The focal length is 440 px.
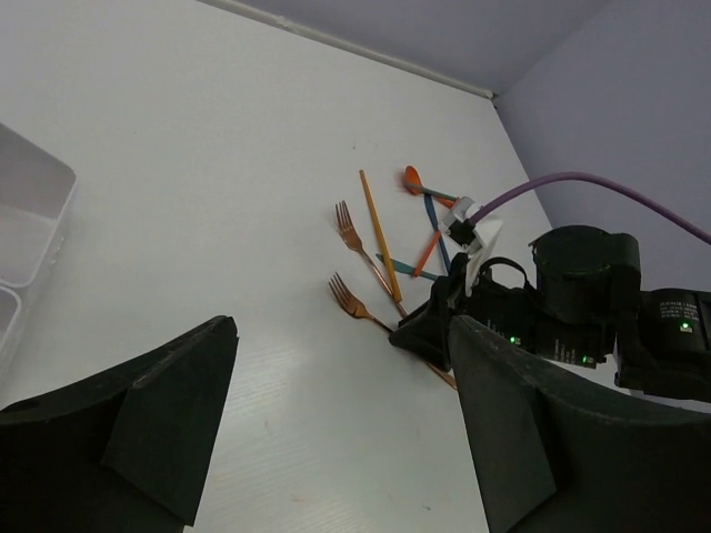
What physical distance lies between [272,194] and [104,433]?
416mm

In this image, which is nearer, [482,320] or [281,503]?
[281,503]

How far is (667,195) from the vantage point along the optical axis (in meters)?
0.747

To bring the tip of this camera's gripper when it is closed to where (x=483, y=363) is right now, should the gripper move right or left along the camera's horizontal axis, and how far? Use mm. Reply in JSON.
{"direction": "right", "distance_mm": 37}

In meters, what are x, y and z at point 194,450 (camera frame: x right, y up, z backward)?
(-0.042, -0.046, -0.112)

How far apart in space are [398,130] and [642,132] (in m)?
0.460

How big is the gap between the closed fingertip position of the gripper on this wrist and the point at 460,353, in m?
0.041

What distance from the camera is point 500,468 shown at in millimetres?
96

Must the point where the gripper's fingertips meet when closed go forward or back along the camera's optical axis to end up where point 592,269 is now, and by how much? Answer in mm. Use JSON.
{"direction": "forward", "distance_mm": 155}

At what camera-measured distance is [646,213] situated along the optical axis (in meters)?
0.772

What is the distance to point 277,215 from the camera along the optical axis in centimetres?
46.3

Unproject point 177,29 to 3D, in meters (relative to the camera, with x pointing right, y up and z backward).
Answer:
(-0.208, 0.279, -0.492)

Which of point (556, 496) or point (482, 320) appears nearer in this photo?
point (556, 496)

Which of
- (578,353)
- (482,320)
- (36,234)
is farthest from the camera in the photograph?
(482,320)

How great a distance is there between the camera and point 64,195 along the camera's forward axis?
0.995 feet

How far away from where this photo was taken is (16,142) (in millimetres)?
269

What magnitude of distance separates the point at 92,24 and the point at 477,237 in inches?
16.89

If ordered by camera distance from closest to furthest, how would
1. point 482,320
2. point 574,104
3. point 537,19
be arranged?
point 482,320 < point 537,19 < point 574,104

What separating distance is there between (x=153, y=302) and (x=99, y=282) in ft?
0.138

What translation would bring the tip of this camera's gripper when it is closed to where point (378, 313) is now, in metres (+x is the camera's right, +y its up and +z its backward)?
(0.028, -0.029, -0.339)

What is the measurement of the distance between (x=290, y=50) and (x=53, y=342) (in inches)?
18.84

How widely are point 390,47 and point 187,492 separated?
2.642 feet

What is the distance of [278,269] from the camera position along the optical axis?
434 millimetres

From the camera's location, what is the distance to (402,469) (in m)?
0.424

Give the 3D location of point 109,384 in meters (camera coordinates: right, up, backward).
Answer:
(-0.049, -0.022, -0.085)

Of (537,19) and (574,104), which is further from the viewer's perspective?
(574,104)

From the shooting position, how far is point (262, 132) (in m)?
0.500
